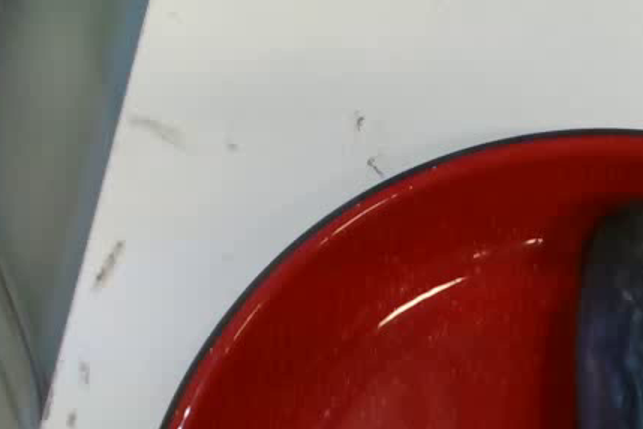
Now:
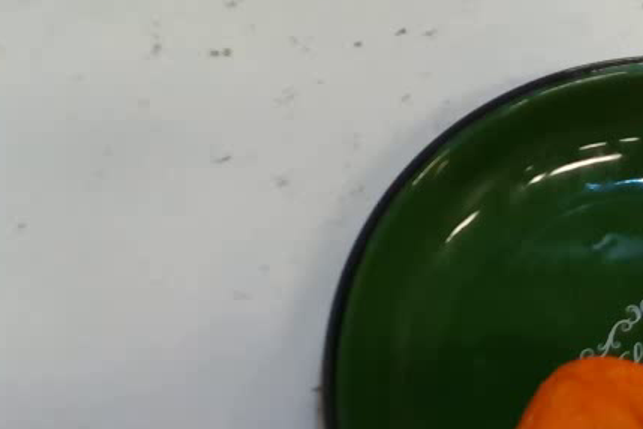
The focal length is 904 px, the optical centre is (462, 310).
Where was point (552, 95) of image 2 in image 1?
out of view
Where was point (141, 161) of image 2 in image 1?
out of view
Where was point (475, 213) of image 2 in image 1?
out of view
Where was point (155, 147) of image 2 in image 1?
out of view
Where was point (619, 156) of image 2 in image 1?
out of view
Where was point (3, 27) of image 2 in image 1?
out of view
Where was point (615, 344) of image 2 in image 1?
out of view
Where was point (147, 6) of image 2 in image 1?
out of view
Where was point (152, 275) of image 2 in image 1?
out of view
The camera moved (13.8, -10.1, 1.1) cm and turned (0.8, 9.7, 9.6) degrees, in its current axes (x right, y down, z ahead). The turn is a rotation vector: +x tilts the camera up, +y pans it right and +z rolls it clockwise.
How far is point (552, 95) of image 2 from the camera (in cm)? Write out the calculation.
Same point in image 1: out of view, so can't triangulate
Estimated depth ≈ 31.9 cm
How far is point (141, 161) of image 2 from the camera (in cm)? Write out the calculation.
Same point in image 1: out of view, so can't triangulate
Estimated depth ≈ 34.3 cm
